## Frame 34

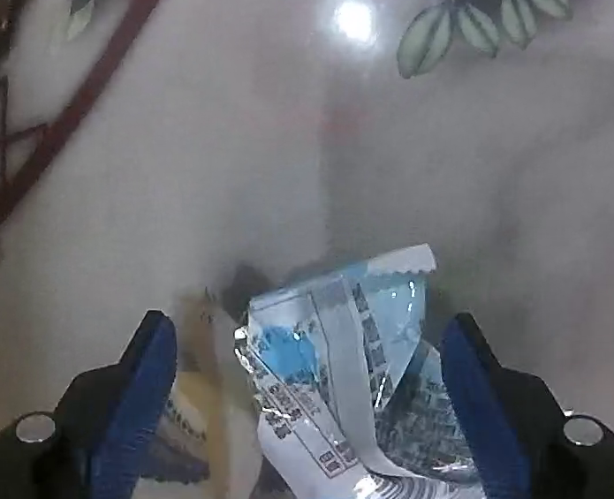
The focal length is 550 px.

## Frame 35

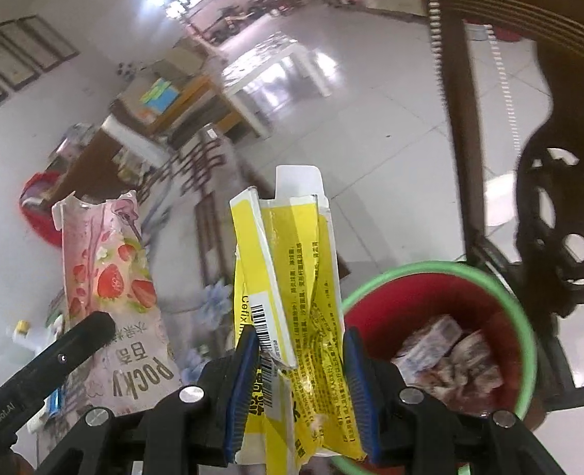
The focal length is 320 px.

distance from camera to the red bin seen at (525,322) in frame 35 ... 23 cm
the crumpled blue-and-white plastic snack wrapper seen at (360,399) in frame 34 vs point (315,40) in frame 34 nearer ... the crumpled blue-and-white plastic snack wrapper seen at (360,399) in frame 34
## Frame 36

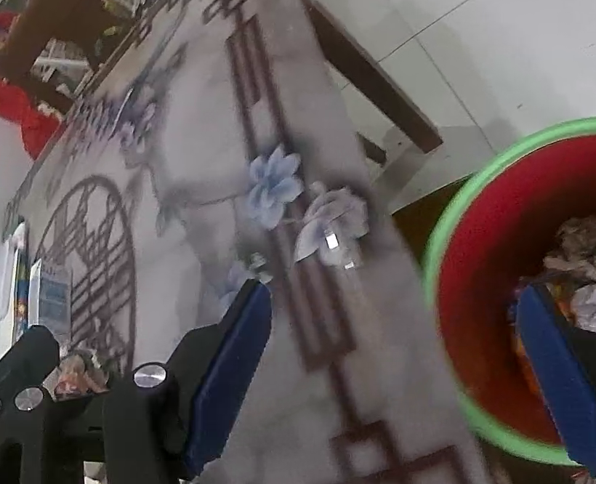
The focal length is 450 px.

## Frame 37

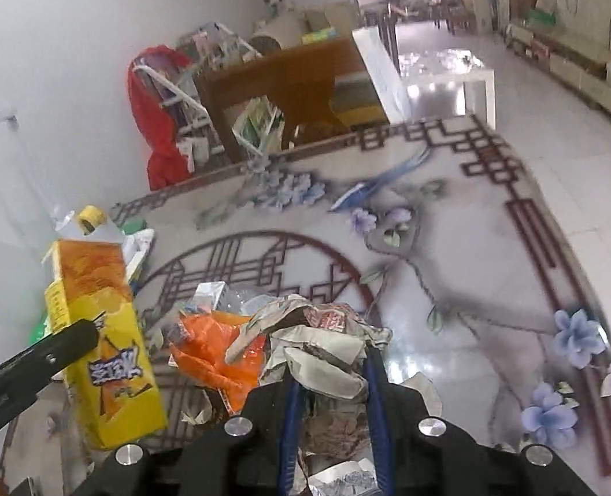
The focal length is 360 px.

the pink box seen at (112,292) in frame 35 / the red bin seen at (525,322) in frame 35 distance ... 34 cm
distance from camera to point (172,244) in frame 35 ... 50 cm
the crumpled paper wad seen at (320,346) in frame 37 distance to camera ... 11 cm
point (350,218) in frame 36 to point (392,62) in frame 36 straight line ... 112 cm
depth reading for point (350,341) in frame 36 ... 26 cm
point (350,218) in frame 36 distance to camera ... 29 cm
